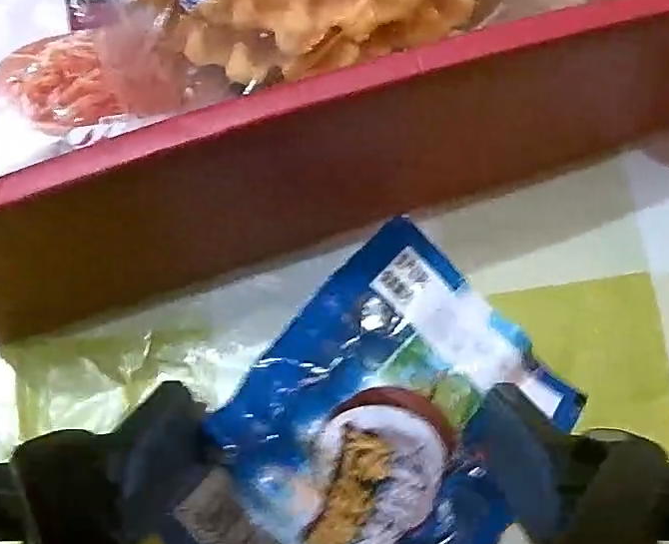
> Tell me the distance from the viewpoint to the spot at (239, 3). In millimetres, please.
I'd say 155 millimetres.
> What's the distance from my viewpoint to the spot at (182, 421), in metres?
It's about 0.134 metres away.
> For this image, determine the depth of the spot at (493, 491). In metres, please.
Roughly 0.146 metres.
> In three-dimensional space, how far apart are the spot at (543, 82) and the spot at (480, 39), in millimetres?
Just about 23 millimetres.
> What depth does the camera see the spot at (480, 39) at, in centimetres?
That's 12.0 centimetres.
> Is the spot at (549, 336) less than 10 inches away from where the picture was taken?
Yep.
